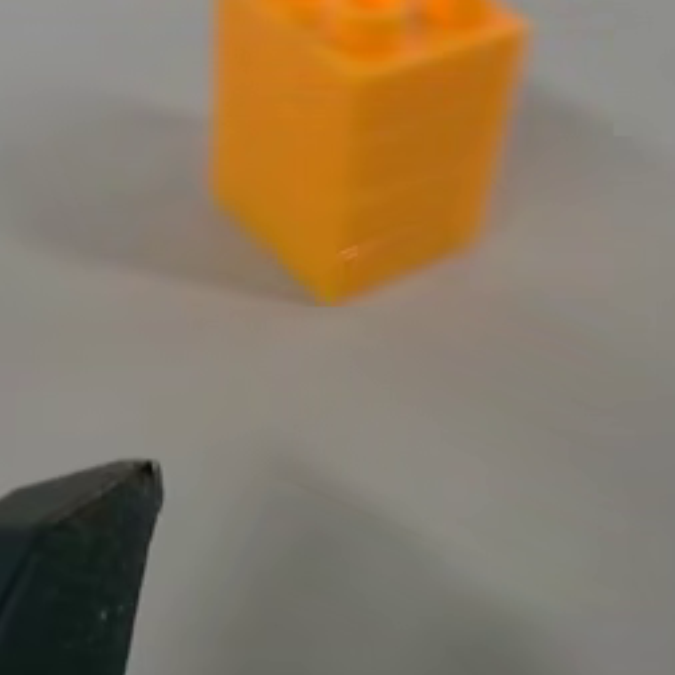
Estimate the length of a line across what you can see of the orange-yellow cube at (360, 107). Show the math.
Physical span ≈ 4.5 cm
Edge pixels: (215, 104), (511, 111)
Apparent span = √((511 - 215)² + (111 - 104)²) = 296 px
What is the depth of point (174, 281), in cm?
15.2
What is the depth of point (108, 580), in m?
0.08
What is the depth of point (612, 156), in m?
0.19
